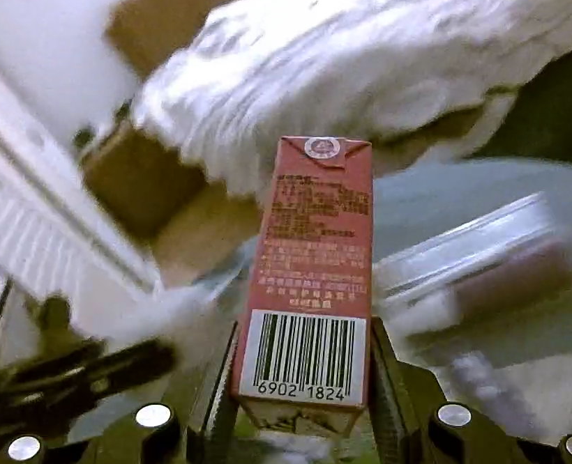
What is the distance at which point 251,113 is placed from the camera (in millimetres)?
1076

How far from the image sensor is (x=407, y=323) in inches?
9.81

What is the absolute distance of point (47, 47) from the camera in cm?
196.0

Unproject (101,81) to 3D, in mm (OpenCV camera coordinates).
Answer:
(-1033, -836, 2153)

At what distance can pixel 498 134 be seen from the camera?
53.9 cm

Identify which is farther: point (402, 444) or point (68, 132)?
point (68, 132)

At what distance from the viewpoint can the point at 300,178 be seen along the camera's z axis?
5.20 inches

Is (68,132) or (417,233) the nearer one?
(417,233)

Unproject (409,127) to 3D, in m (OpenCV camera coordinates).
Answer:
(0.152, -0.130, 0.511)

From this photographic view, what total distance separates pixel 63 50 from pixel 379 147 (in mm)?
2176

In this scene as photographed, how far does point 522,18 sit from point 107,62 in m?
2.17

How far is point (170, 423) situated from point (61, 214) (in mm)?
1575

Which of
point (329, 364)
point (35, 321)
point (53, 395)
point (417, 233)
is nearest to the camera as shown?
point (329, 364)

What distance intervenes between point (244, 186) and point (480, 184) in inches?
36.52

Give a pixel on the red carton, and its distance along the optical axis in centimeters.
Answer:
(315, 269), 11.4 centimeters

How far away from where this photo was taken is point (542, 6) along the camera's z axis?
56.6 centimetres

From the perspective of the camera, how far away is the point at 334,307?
0.353 ft

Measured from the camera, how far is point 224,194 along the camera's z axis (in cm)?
195.2
